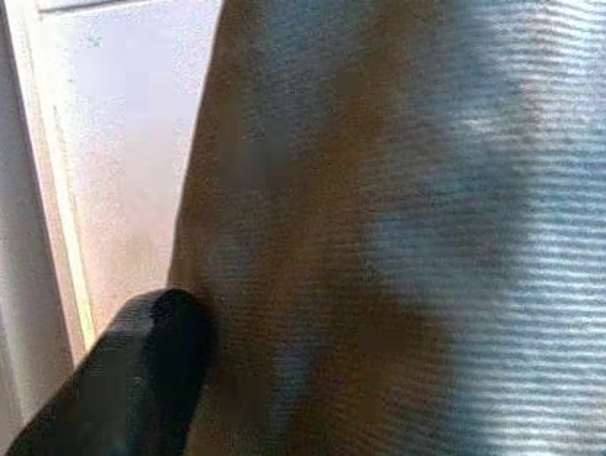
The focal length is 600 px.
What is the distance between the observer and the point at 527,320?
0.064m

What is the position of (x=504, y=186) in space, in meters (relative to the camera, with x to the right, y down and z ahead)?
(0.021, -0.004, 0.063)

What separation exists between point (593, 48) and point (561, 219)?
0.73 inches

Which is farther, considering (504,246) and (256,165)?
(256,165)

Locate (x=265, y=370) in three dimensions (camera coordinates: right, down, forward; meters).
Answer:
(-0.005, 0.020, 0.083)

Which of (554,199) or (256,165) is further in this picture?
(256,165)

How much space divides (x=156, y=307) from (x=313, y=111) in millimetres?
36

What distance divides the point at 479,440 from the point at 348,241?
26mm

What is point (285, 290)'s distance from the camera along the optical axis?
8.1cm

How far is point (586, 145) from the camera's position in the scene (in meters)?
0.064

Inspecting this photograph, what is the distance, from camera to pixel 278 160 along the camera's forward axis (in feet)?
0.278

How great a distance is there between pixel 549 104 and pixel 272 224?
40 mm

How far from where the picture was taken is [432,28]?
0.217 feet

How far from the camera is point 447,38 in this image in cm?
6.5

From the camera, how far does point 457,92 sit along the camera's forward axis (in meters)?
0.065

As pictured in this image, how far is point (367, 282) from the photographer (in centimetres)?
6.9

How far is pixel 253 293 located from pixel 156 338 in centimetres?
1.6

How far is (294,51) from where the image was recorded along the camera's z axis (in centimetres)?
8.1

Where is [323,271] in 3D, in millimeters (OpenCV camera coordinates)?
(2, 5, 75)

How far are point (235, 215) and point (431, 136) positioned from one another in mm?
35

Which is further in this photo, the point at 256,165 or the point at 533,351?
the point at 256,165
